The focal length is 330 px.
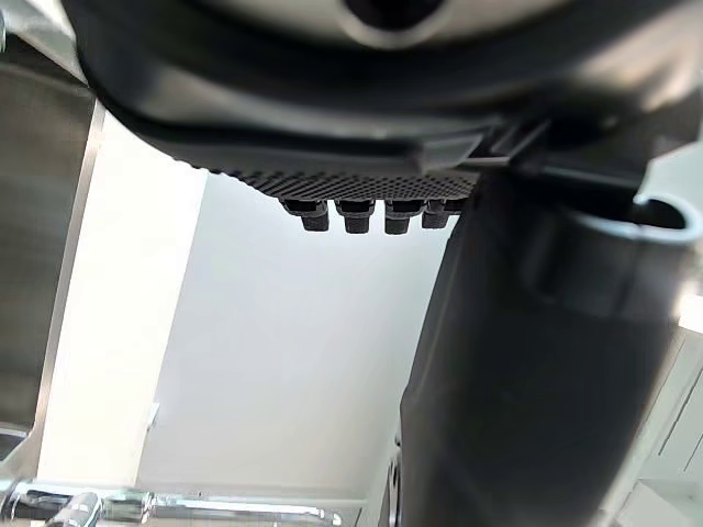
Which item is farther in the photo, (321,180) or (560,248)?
(321,180)

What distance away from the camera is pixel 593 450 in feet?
0.150

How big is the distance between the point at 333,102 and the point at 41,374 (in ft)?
1.450

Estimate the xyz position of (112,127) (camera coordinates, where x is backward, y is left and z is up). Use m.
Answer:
(-0.370, 0.288, 0.173)

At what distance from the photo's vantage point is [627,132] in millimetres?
44

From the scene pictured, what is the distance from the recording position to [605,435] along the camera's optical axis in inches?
1.78

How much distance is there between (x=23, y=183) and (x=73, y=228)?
0.051 m

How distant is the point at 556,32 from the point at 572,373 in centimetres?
4.2

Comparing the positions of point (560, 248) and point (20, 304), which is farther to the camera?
point (20, 304)

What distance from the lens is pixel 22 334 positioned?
1.008 feet

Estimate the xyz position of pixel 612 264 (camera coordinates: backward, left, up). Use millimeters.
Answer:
(-42, -31, 2)

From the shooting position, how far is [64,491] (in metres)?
0.333

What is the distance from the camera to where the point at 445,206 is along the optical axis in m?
0.103

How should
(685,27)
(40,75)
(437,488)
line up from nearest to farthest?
(685,27)
(437,488)
(40,75)

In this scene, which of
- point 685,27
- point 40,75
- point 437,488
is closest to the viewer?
point 685,27

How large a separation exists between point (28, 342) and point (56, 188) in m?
0.151

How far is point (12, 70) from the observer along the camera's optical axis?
24.5cm

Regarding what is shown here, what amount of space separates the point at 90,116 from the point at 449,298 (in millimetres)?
386

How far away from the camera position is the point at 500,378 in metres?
0.050

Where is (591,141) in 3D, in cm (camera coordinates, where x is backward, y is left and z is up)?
(-4.6, -3.1, 1.9)

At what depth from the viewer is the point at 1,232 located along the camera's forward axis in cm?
28.1

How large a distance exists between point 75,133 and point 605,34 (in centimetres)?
39.6

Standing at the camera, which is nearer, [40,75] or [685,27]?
[685,27]
